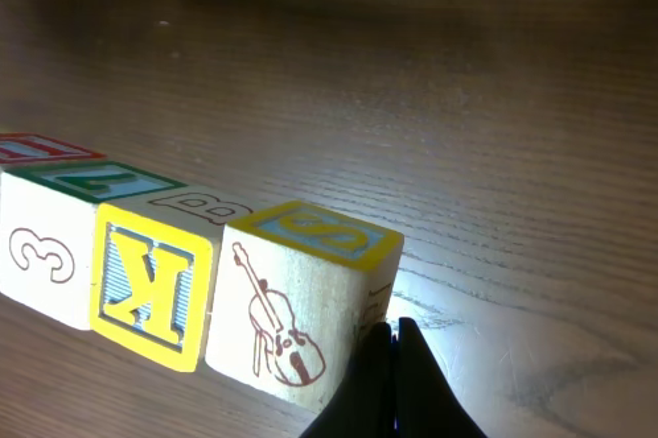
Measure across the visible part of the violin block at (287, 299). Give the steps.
Actual size ≈ 3.2 cm
Edge pixels: (218, 277), (370, 326)
Size in pixels = √((370 - 218)² + (326 - 277)²) = 160 px
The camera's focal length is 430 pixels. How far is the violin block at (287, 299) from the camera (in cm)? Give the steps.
Depth = focal length × actual size / size in pixels = 430 × 3.2 / 160 = 8.6 cm
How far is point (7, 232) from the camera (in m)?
0.102
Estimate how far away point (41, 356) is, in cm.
30.3
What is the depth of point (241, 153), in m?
0.233
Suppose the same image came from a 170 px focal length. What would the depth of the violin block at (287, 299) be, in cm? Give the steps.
Depth = focal length × actual size / size in pixels = 170 × 3.2 / 160 = 3.4 cm
